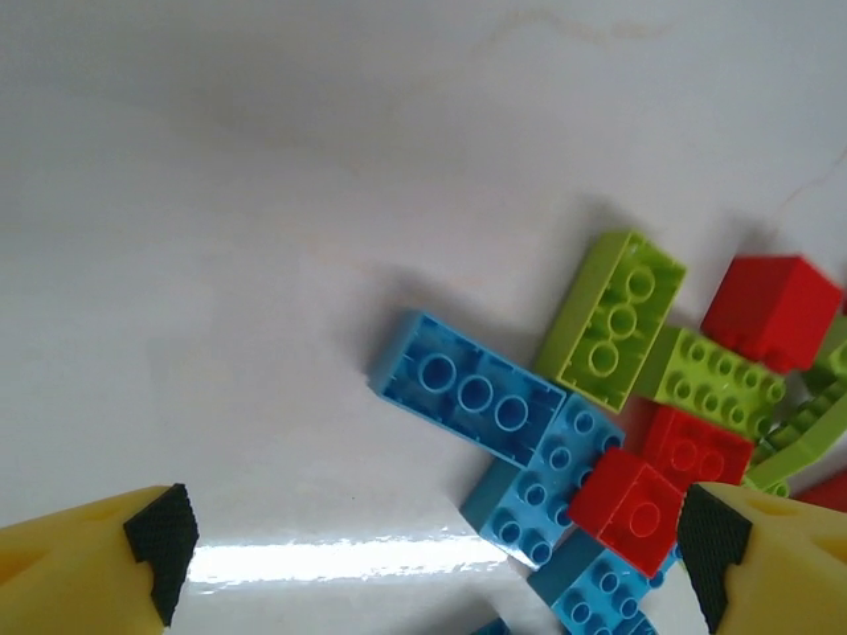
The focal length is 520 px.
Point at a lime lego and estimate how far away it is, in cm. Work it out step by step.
Location: (613, 318)
Edges: (574, 390), (648, 241)
Size in pixels = √((648 − 574)² + (390 − 241)²) = 166 px
Physical size ≈ 6.3 cm
Distance = focal length × physical size ÷ size in pixels = 520 × 6.3 ÷ 166 = 19.7 cm
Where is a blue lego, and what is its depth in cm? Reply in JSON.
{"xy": [467, 390], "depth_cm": 18.4}
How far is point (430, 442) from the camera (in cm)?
19.9
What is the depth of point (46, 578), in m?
0.06
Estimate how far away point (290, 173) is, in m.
0.17
